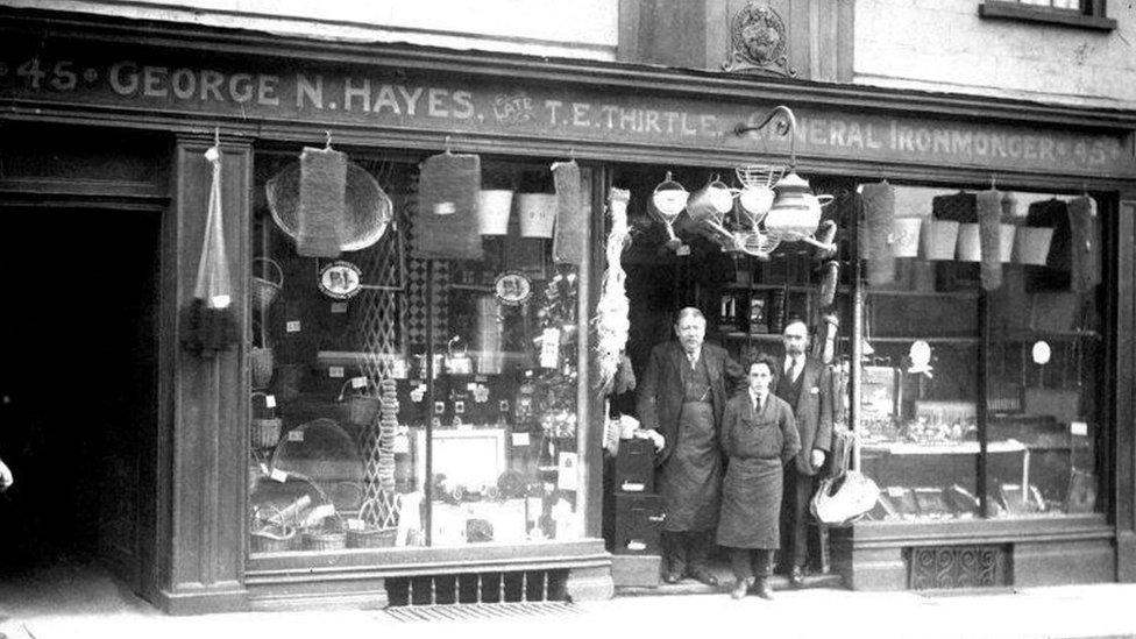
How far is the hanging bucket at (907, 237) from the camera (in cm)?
1242.2
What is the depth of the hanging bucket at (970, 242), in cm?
1262.5
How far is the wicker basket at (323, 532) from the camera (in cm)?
1057.0
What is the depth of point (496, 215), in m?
11.055
